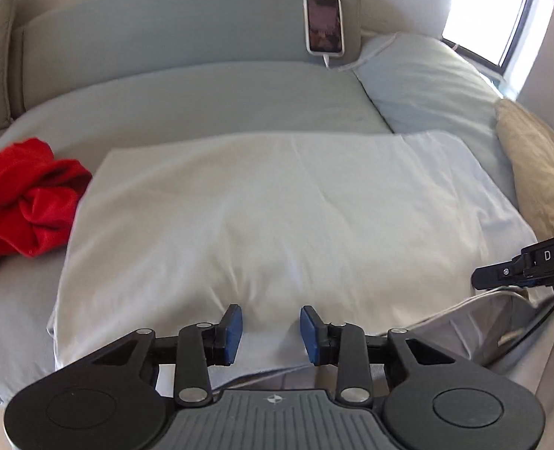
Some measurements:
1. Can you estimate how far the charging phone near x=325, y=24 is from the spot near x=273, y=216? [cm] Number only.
53.6
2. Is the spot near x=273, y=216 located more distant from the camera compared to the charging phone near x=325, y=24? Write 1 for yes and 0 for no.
0
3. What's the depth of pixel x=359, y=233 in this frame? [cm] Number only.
20.7
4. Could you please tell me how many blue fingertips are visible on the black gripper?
There are two blue fingertips on the gripper.
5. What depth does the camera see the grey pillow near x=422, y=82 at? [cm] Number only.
40.8
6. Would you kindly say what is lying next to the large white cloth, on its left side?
A red cloth is lying to the left of the white cloth.
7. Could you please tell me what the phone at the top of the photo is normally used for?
Making calls and sending messages
